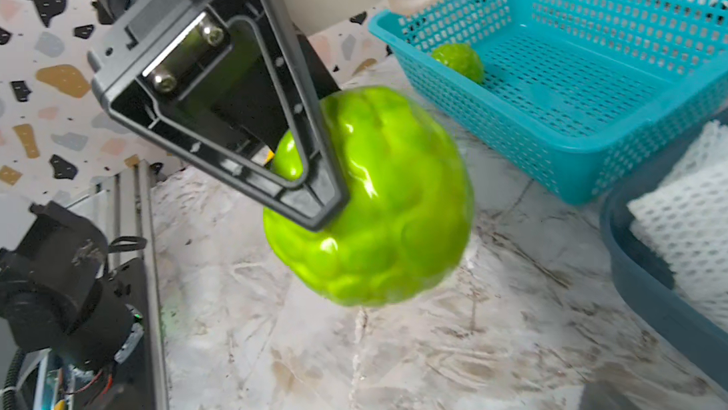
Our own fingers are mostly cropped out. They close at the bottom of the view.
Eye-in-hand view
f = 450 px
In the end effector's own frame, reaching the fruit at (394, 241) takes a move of 0.9 cm to the right, 0.1 cm up and 5.2 cm forward.
